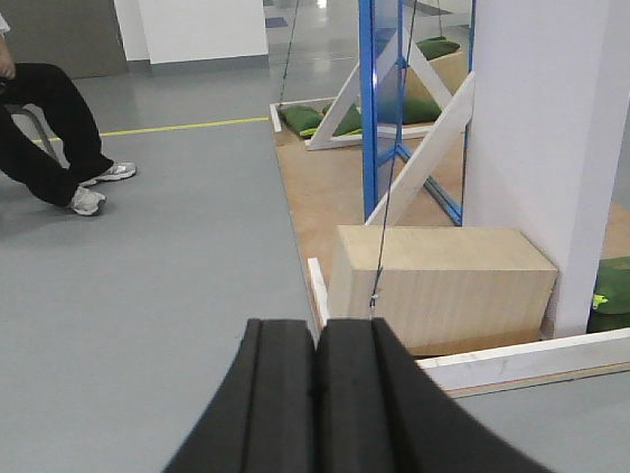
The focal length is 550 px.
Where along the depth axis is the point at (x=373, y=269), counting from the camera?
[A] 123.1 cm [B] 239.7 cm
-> [A]
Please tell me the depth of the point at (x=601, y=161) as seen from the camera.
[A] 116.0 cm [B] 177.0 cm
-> [A]
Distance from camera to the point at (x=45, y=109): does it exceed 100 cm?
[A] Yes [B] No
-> [A]
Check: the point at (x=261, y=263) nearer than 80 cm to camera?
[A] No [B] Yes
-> [A]
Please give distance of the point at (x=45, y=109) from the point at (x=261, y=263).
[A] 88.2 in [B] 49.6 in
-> [B]
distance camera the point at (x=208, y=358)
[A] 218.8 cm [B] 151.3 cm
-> [B]
